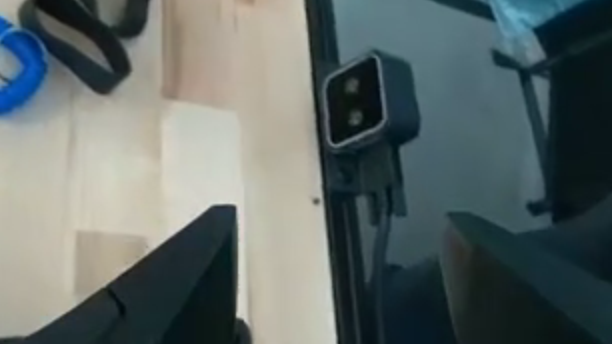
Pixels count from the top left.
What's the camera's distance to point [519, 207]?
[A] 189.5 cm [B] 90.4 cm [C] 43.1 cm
[A] 189.5 cm
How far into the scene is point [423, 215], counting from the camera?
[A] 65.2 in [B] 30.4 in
[A] 65.2 in
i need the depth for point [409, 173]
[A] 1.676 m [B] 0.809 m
[A] 1.676 m
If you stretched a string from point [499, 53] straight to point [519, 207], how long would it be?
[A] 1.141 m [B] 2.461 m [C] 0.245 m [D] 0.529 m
[D] 0.529 m
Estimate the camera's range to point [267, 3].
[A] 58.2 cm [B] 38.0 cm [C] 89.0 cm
[B] 38.0 cm
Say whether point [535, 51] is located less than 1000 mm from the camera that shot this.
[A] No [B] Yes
[A] No
